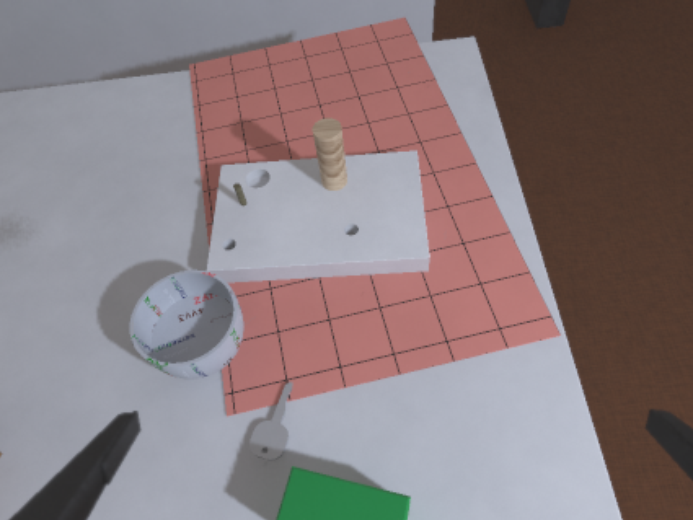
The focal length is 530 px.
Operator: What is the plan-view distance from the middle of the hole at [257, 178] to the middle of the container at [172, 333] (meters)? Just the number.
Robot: 0.138
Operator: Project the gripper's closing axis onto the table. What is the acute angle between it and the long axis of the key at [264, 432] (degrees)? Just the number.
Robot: 72
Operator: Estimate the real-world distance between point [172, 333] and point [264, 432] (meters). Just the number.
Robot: 0.101
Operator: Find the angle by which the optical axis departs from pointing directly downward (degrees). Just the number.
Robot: 34
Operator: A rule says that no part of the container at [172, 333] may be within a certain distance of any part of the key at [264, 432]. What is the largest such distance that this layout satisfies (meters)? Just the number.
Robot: 0.042
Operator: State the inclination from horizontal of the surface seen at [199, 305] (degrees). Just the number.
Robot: 0
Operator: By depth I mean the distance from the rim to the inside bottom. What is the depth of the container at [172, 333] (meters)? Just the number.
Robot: 0.025
